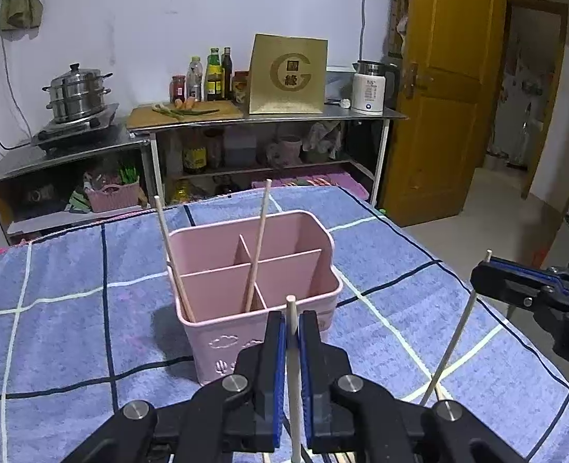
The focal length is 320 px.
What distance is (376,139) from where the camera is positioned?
1.457m

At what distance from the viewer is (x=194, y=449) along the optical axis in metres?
0.055

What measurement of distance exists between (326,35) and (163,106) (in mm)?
951

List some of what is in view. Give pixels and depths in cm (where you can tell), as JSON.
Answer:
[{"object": "pink divided utensil basket", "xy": [298, 280], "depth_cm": 31.3}, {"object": "blue checked cloth", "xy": [54, 342], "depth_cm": 31.1}, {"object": "yellow door", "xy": [444, 72], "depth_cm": 137.0}, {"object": "wooden chopstick", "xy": [294, 394]}]

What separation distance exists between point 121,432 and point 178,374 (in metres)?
0.282

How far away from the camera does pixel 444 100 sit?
4.812 ft

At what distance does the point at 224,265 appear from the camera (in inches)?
12.78

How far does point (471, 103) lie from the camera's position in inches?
61.34

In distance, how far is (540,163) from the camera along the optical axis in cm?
224.2

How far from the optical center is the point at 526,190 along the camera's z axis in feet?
8.051

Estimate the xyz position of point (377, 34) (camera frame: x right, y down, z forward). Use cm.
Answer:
(52.1, -113.3, 152.2)

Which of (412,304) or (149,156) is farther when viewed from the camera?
(149,156)

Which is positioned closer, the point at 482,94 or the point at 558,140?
the point at 482,94

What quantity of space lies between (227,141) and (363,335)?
4.264 feet

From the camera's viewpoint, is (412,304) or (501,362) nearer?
(501,362)

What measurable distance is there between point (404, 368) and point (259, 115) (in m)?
1.071

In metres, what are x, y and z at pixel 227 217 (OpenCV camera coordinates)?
(-0.100, -0.025, 0.557)

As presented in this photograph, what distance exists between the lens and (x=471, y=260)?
1621mm
